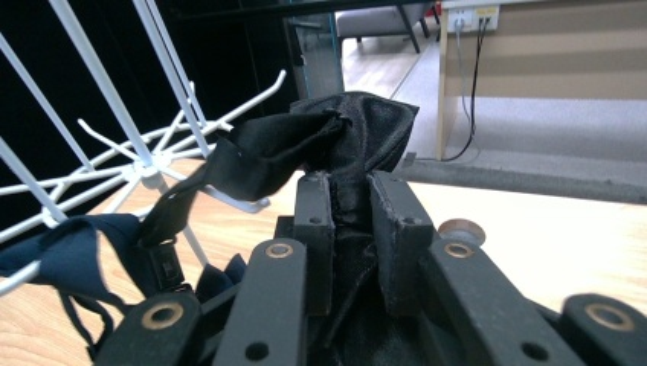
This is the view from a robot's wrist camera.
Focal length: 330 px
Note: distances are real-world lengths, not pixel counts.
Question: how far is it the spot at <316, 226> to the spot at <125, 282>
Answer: approx. 402 millimetres

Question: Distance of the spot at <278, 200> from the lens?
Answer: approx. 467 millimetres

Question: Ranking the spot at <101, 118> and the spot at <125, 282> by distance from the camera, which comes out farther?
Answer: the spot at <101, 118>

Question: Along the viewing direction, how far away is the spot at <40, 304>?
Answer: approx. 384 millimetres

